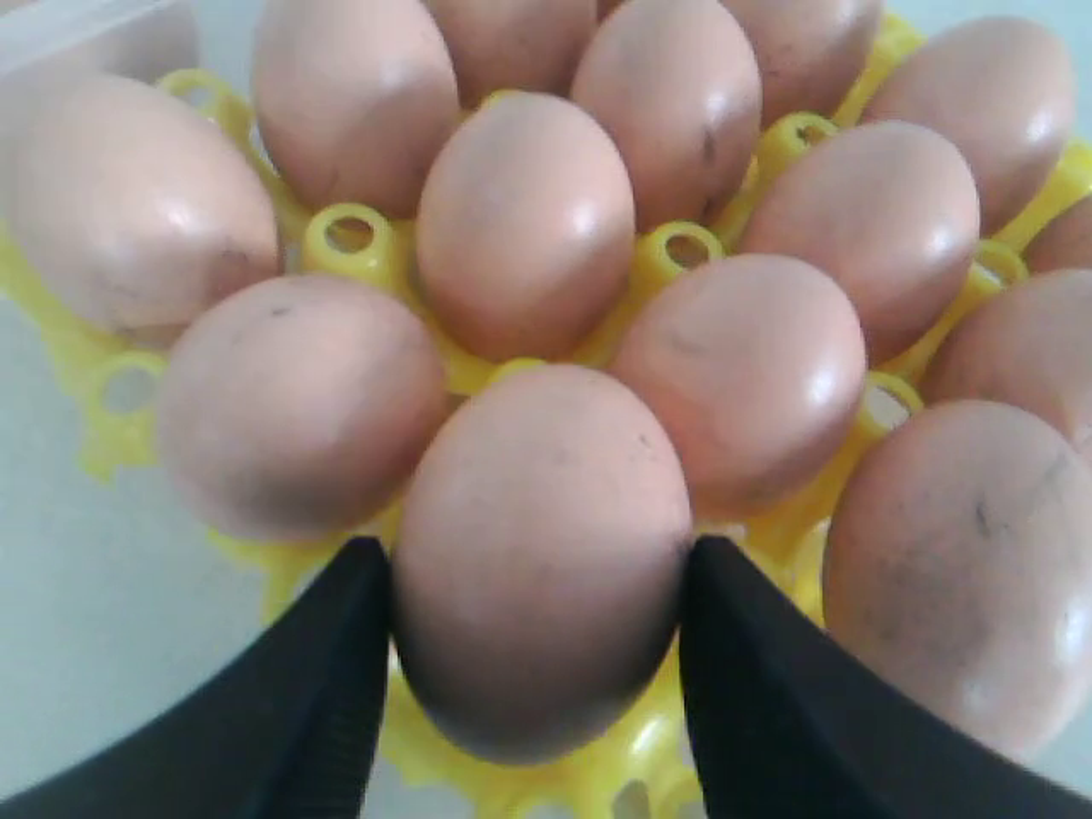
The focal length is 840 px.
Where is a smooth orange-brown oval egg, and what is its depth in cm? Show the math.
Pixel: (524, 226)
Opposite edges: (525, 92), (525, 355)
Size in the image = 355 − 92 = 263 px
Actual size ≈ 4.8 cm
Depth = focal length × actual size ÷ size in the image = 840 × 4.8 ÷ 263 = 15.3 cm
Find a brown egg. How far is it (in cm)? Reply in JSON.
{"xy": [543, 541], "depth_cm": 9.8}
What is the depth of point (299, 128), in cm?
16.7
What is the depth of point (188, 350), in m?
0.13
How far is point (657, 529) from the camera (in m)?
0.10
